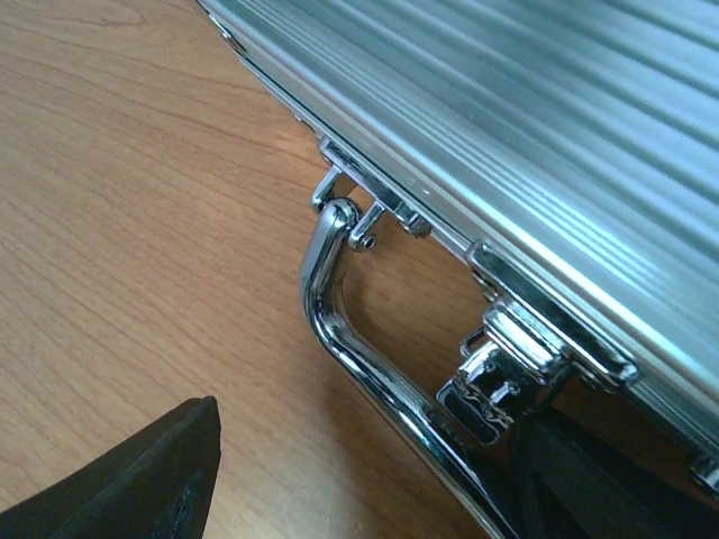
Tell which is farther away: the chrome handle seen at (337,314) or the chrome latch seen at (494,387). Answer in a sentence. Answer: Ranking the chrome handle seen at (337,314) and the chrome latch seen at (494,387) by depth, the farther comes out as the chrome handle.
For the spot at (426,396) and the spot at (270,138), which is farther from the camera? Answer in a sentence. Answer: Between the spot at (426,396) and the spot at (270,138), the more distant from the lens is the spot at (270,138).
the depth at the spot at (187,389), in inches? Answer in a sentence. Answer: Measured from the camera, the spot at (187,389) is 5.3 inches away.
